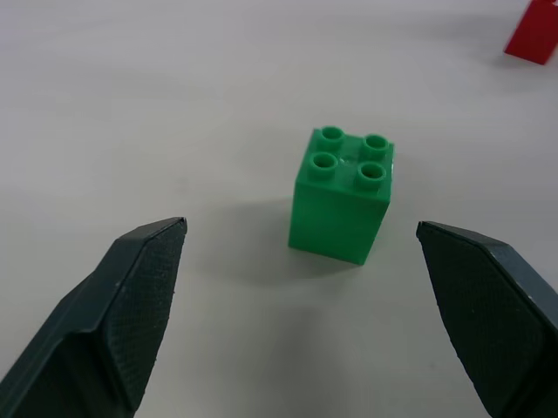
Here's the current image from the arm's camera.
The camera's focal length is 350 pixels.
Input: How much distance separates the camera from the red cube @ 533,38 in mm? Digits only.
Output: 241
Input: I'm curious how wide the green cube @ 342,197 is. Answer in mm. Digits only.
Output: 30
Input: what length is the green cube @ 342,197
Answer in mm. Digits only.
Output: 47
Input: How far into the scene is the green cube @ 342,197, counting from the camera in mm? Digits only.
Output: 112
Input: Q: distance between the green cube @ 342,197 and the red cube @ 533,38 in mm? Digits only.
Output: 237
